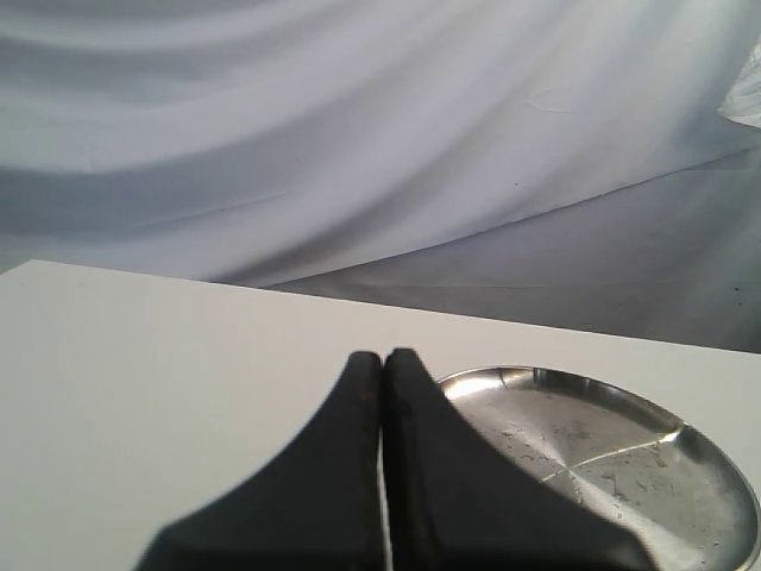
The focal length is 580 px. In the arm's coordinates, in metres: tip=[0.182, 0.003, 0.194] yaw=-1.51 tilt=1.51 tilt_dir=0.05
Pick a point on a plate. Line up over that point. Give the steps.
Plate: at (618, 457)
Going straight down, the gripper lands: below the picture
Offset right in the picture ≈ 0.223 m
Offset up in the picture ≈ 0.278 m
Picture right, in the arm's axes = (cos(yaw), sin(yaw)) = (cos(-1.51), sin(-1.51)) = (0.061, -0.998)
Picture up, in the arm's axes = (-sin(yaw), cos(yaw)) = (0.998, 0.061)
Move = offset right * picture right + offset up * picture up = 0.223 * (0.061, -0.998) + 0.278 * (0.998, 0.061) = (0.291, -0.206) m
New position = tip + move = (0.182, 0.003) + (0.291, -0.206) = (0.473, -0.203) m
Length of the move = sqrt(0.291^2 + (-0.206)^2) = 0.357 m
Lined up already (within 0.02 m)? 0.357 >= 0.02, so no
